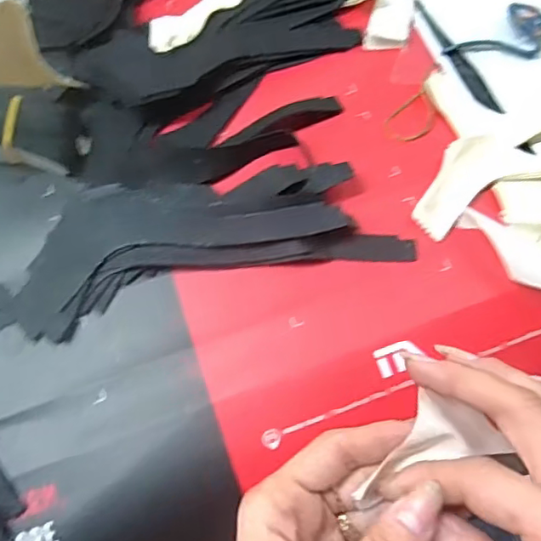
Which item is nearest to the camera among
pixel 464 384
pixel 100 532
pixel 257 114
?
pixel 464 384

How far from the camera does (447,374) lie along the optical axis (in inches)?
9.30

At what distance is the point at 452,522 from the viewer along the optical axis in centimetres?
21.9

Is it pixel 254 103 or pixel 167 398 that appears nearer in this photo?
pixel 167 398

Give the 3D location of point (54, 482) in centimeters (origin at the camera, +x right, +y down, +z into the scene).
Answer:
(-12.0, 11.7, 31.9)

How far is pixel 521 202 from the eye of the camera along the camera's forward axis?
1.148 ft

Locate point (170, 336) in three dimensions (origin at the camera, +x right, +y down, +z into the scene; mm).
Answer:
(-61, 39, 344)

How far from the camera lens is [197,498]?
320mm

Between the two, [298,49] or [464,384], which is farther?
[298,49]

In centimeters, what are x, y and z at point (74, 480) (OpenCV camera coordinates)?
(-10.9, 11.6, 31.9)

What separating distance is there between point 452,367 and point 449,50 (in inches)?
10.23

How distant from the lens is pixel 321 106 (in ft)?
1.27

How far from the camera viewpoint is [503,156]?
35.9cm

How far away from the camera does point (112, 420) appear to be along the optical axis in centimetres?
33.0

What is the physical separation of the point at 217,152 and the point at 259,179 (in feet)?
0.14

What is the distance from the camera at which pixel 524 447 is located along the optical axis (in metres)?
0.22

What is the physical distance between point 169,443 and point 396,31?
0.32 metres

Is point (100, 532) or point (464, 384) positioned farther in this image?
point (100, 532)

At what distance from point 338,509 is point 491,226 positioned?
18.9 centimetres

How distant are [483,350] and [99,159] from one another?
26.9 centimetres

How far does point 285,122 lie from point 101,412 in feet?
0.72

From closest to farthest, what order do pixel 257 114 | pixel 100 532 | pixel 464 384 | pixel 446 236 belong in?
pixel 464 384
pixel 100 532
pixel 446 236
pixel 257 114

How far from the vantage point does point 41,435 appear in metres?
0.33
